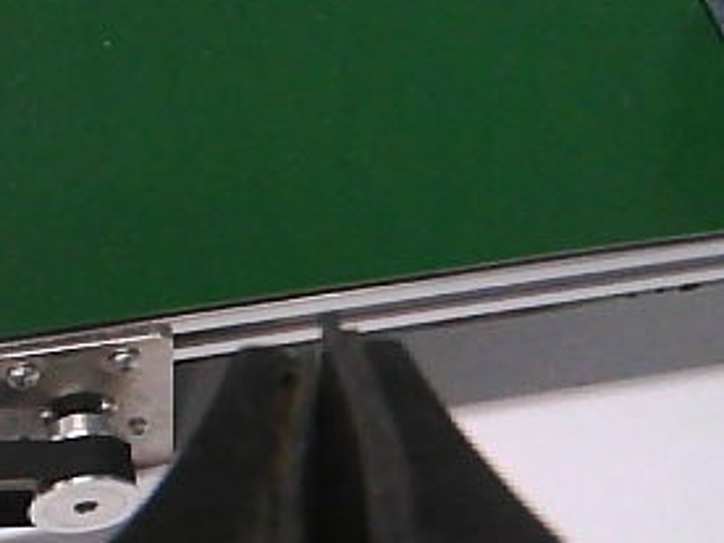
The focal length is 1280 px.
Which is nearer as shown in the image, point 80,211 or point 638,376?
point 80,211

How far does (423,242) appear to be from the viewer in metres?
0.337

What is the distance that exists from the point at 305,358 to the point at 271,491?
2.8 cm

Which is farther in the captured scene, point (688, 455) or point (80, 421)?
point (688, 455)

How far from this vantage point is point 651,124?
366mm

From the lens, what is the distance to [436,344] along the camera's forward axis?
0.400m

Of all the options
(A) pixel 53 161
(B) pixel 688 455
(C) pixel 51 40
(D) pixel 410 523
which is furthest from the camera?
(B) pixel 688 455

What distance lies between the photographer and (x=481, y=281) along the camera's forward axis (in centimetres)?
33.5

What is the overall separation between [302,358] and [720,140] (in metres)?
0.272

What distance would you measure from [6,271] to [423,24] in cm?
14.4

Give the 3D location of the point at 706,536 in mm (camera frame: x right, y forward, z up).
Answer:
(96, 376, -73)

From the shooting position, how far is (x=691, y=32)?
0.388 m

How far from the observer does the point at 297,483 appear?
97 mm

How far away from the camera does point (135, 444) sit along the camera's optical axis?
1.151ft

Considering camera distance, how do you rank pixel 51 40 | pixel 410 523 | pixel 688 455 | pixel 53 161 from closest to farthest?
pixel 410 523 < pixel 53 161 < pixel 51 40 < pixel 688 455

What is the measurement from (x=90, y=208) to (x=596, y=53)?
6.13 inches

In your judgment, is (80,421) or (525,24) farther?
(525,24)

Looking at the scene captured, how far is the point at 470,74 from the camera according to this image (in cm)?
37.1

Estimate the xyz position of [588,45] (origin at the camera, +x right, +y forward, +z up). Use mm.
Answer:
(68, 382, 67)

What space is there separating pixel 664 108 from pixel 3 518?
21.1cm

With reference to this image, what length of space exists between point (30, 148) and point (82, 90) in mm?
24

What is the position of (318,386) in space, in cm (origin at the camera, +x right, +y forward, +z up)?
(-0.4, 11.3, -1.0)

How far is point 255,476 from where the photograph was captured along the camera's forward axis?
9.3cm
